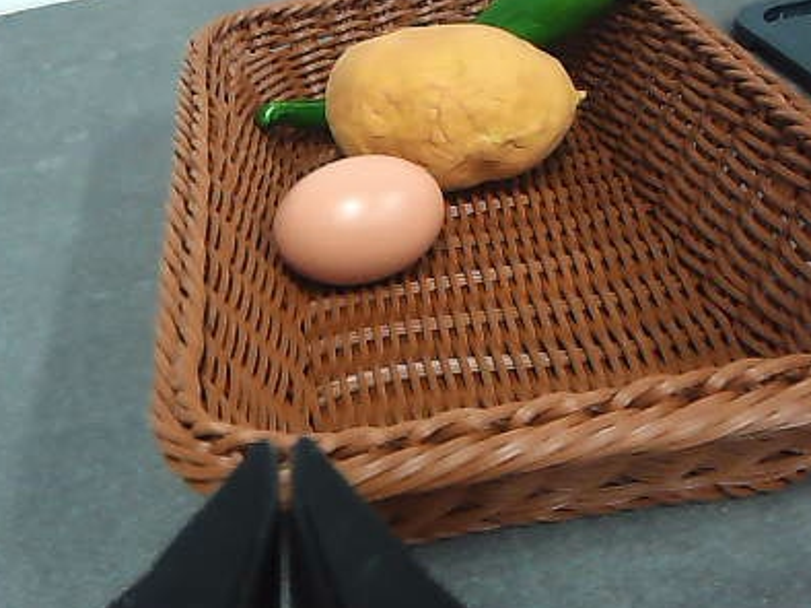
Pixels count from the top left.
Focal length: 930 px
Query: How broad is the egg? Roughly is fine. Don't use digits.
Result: six centimetres
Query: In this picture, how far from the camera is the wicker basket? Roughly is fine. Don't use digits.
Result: twenty-nine centimetres
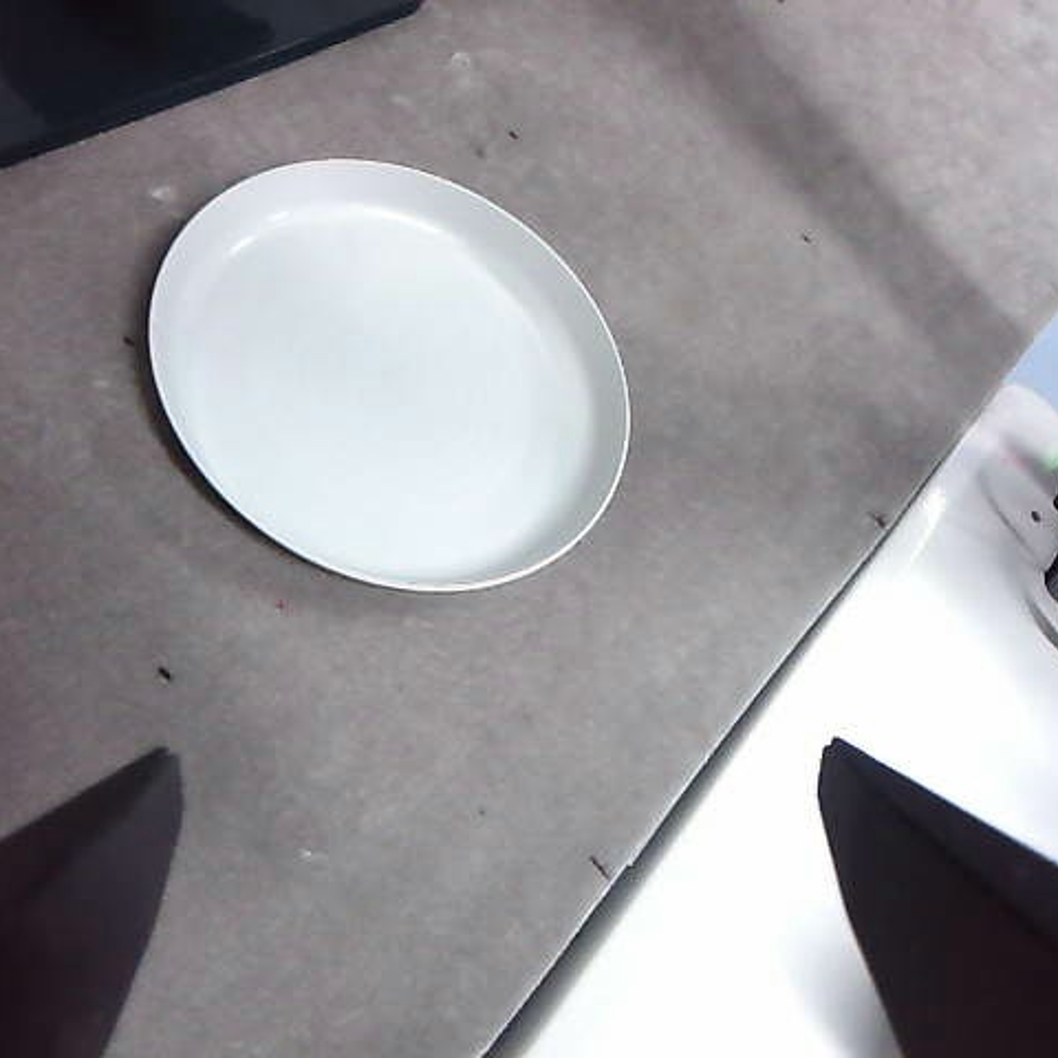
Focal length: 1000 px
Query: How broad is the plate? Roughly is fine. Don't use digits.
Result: nineteen centimetres
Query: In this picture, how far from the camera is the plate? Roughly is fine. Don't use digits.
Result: thirty-nine centimetres
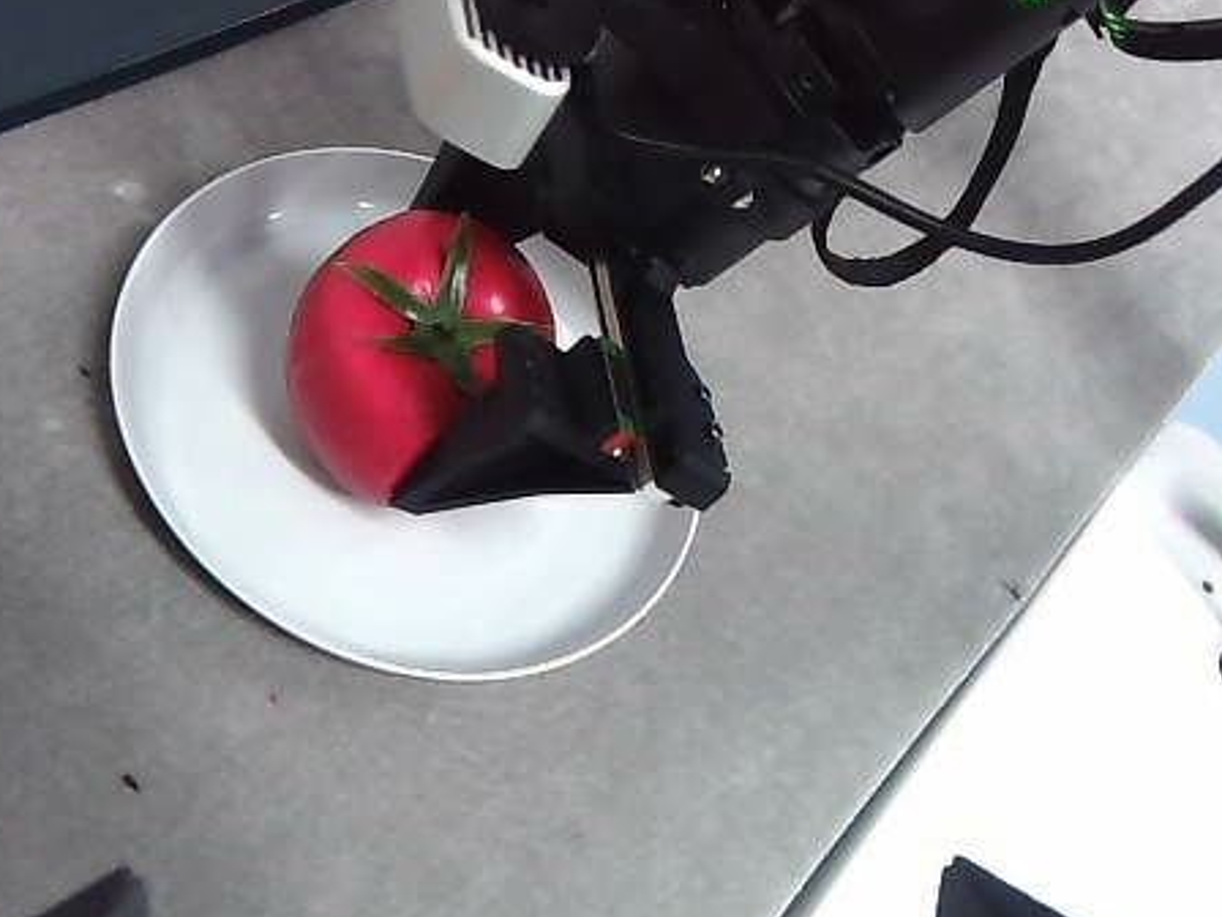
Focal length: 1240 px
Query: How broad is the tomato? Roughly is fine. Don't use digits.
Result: five centimetres
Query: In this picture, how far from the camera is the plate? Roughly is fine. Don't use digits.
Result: thirty-eight centimetres
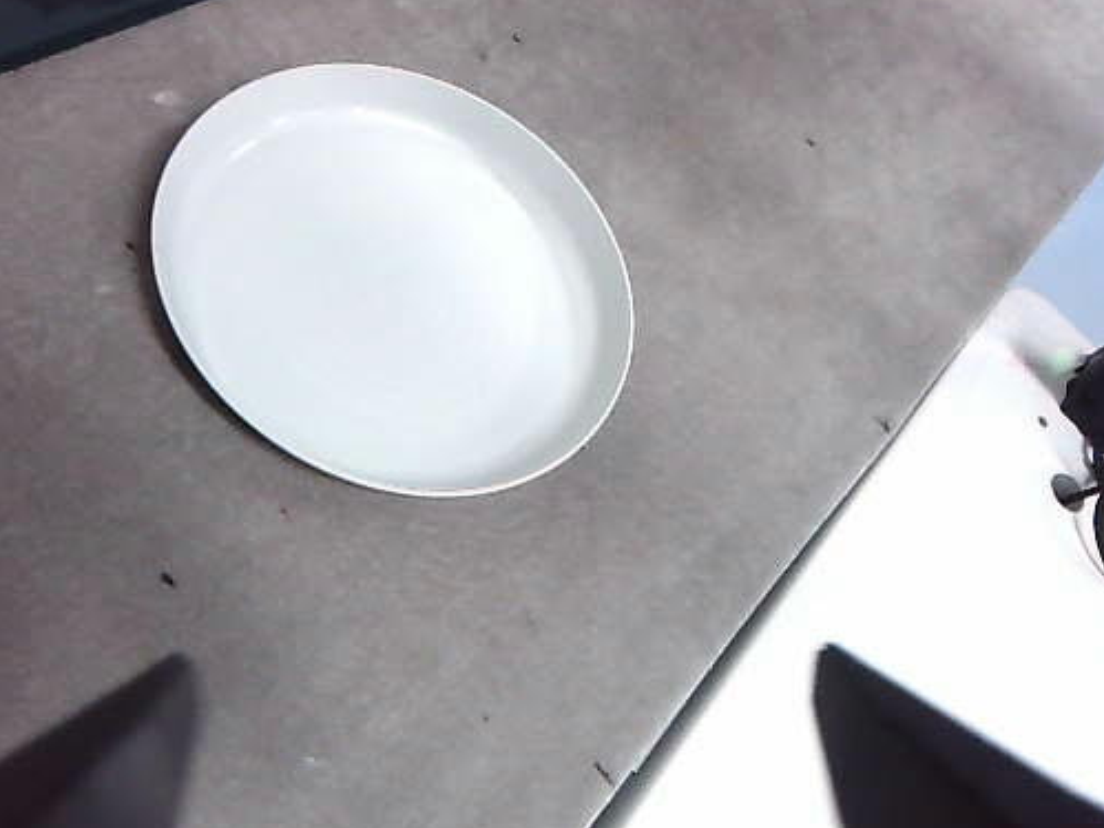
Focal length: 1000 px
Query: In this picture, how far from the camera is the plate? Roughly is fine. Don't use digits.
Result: thirty-nine centimetres
